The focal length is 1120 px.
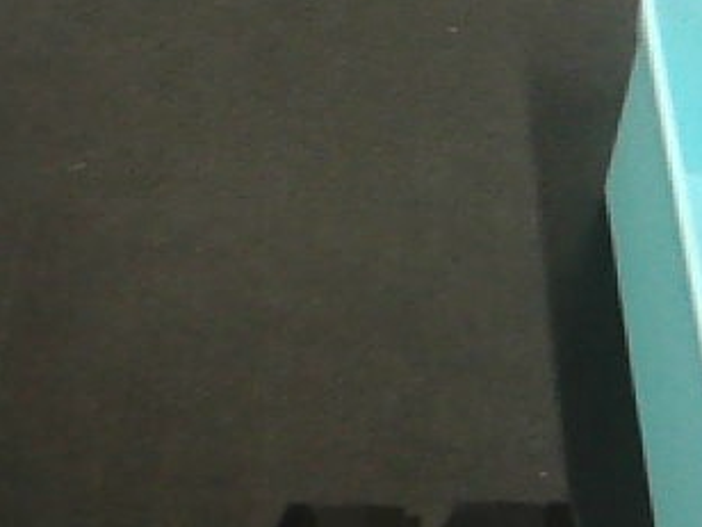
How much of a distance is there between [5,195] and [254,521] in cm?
15.6

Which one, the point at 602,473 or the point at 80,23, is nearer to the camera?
the point at 602,473

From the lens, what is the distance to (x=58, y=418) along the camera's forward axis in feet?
1.238

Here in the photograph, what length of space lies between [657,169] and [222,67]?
0.194 metres

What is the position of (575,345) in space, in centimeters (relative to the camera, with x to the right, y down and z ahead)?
(7.9, 2.9, 39.4)

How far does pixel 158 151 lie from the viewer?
1.423 feet

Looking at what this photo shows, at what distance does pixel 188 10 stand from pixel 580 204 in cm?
18.0

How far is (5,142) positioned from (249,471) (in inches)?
6.40

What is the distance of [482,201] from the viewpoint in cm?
42.5

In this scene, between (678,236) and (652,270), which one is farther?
(652,270)

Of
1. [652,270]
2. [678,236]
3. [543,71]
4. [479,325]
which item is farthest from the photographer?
[543,71]

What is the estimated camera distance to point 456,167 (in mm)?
432

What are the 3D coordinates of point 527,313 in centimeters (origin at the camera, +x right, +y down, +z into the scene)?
(6.3, 1.8, 40.1)

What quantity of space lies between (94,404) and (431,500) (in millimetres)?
116

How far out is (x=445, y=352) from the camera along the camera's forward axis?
393 millimetres

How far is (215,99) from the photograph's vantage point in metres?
0.447

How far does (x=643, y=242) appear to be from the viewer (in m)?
0.356

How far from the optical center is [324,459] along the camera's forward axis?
0.373 m

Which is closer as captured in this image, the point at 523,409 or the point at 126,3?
the point at 523,409

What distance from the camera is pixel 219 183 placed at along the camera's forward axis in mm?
427

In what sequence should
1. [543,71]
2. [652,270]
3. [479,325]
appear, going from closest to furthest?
[652,270] → [479,325] → [543,71]

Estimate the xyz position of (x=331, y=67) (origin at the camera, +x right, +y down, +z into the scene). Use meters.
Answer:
(-0.008, -0.079, 0.457)

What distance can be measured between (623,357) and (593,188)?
2.81 inches
